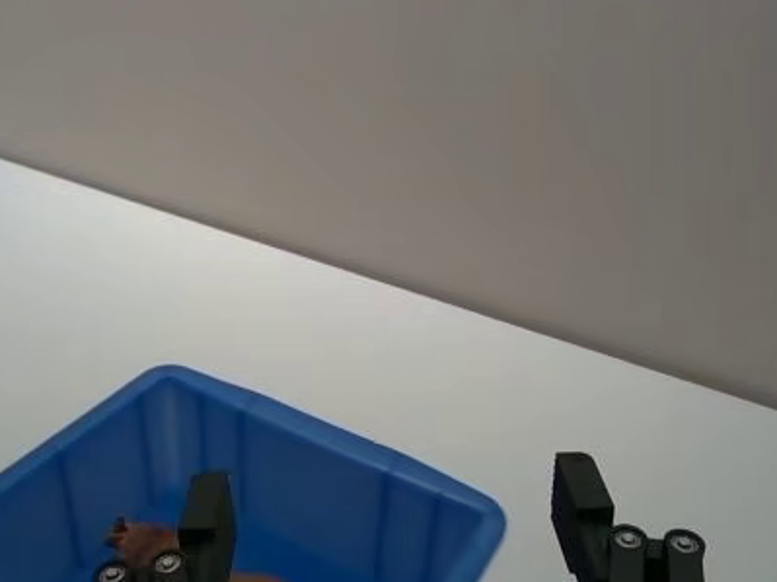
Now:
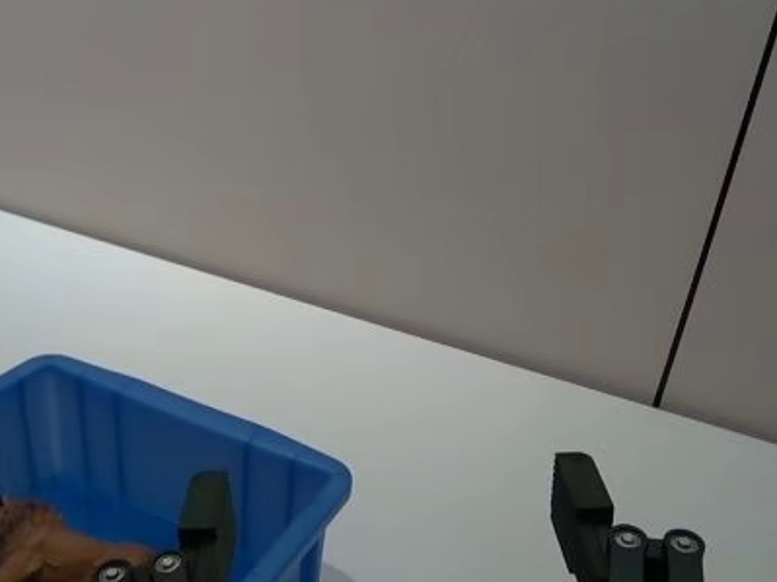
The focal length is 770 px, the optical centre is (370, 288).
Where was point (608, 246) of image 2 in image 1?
[758, 243]
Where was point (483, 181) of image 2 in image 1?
[617, 170]
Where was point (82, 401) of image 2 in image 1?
[203, 418]
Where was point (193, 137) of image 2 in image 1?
[296, 118]
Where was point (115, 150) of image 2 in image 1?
[213, 131]
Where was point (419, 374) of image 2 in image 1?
[541, 377]
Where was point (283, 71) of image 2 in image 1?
[396, 48]
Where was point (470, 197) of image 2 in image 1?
[601, 186]
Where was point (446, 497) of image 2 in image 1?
hidden
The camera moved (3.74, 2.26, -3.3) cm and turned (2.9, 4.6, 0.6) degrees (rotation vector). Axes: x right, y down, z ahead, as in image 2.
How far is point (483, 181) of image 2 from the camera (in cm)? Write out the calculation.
Match in image 1: (617, 170)
Lens distortion: small
Corrected for the turn = (617, 170) rotated by (-2.9, -4.6, -0.6) degrees = (548, 210)
Disparity in x = 548 - 483 = 65 px
Pixels from centre = 548 - 370 = 178 px
Depth = (focal length · move right - pixels from centre · move ahead) / disparity = (770 · 3.74 - 178 · (-3.3)) / 65 = (2879.8 - (-587.4)) / 65 = 3467.2 / 65 = 53.3 cm
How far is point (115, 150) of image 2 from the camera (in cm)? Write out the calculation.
Match in image 1: (213, 131)
Lens distortion: small
Corrected for the turn = (213, 131) rotated by (-2.9, -4.6, -0.6) degrees = (148, 171)
Disparity in x = 148 - 115 = 33 px
Pixels from centre = 148 - 370 = -222 px
Depth = (focal length · move right - pixels from centre · move ahead) / disparity = (770 · 3.74 - (-222) · (-3.3)) / 33 = (2879.8 - 732.6) / 33 = 2147.2 / 33 = 65.1 cm
